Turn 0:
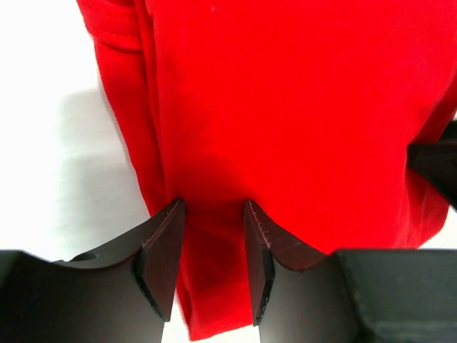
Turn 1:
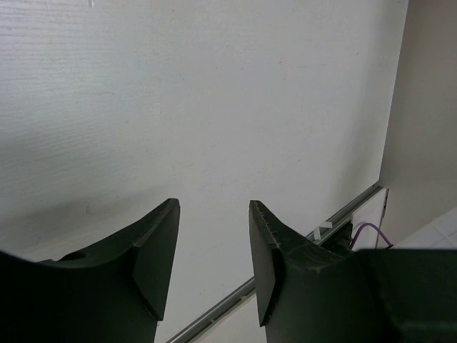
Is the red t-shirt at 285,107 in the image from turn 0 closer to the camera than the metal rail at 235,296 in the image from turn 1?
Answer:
Yes
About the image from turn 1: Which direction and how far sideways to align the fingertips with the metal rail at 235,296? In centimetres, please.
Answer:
2.4 cm to the right
